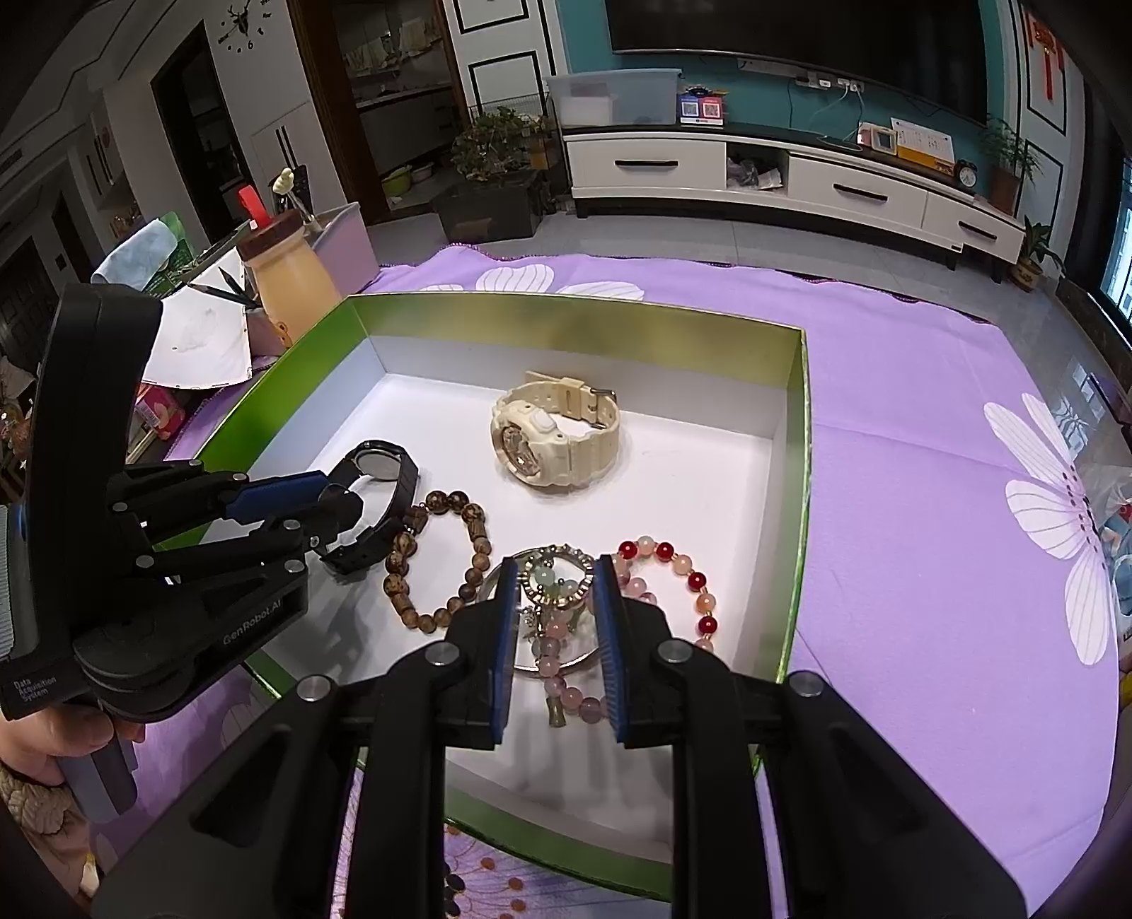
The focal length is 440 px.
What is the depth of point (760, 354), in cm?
18.0
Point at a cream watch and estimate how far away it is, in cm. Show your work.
Position in the image: (532, 448)
Opposite edges: (491, 426), (618, 435)
Apparent span = √((618 - 491)² + (435 - 426)²) = 127 px
Actual span ≈ 6.1 cm
Depth = focal length · actual span / apparent span = 440 · 6.1 / 127 = 21.1 cm
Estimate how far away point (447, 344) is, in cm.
25.8
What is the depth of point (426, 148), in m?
2.675
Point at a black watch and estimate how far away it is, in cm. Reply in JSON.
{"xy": [383, 461], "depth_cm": 22.3}
